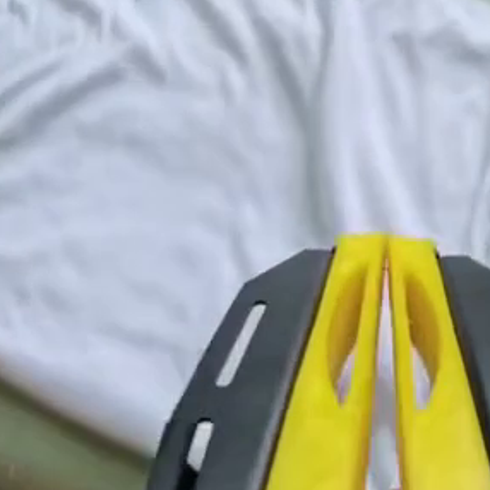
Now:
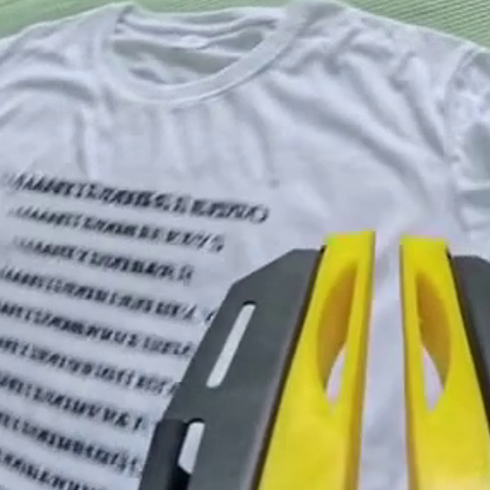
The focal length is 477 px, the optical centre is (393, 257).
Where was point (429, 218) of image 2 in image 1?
[427, 117]
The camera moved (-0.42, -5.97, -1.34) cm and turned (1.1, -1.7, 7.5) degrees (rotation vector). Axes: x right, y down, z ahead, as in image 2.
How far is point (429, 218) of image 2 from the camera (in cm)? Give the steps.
In image 1: (427, 117)
Lens distortion: small
Corrected for the turn = (427, 117) rotated by (-1.1, 1.7, -7.5) degrees = (423, 122)
Parallax in y = 122 − 218 = -96 px
Pixels from centre = 122 − 257 = -135 px
Depth = (focal length × move down − pixels from centre × move ahead) / parallax = (477 × (-5.97) − (-135) × (-1.34)) / (-96) = (-2847.69 − 180.9) / (-96) = -3028.59 / (-96) = 31.5 cm
